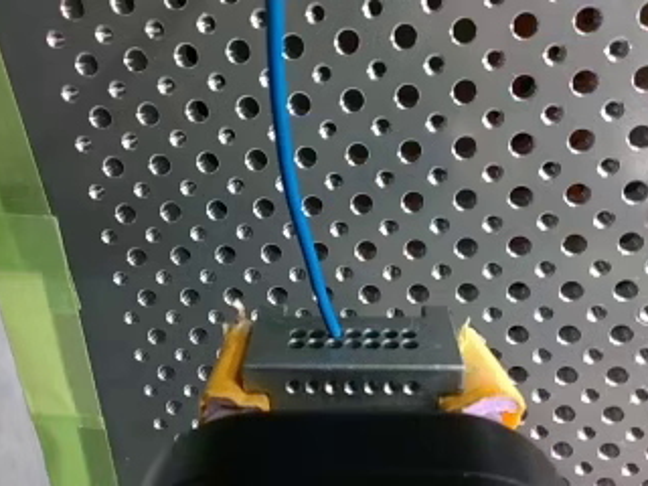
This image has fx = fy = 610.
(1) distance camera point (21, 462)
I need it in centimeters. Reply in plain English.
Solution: The camera is 33.6 centimeters from point (21, 462).
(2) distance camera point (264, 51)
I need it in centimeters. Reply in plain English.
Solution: The camera is 22.3 centimeters from point (264, 51).
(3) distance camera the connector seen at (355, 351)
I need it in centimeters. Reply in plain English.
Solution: The camera is 10.9 centimeters from the connector seen at (355, 351).
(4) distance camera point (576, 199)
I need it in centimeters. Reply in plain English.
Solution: The camera is 23.0 centimeters from point (576, 199).
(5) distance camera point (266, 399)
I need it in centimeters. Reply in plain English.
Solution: The camera is 11.1 centimeters from point (266, 399).
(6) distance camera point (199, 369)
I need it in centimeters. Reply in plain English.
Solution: The camera is 28.7 centimeters from point (199, 369).
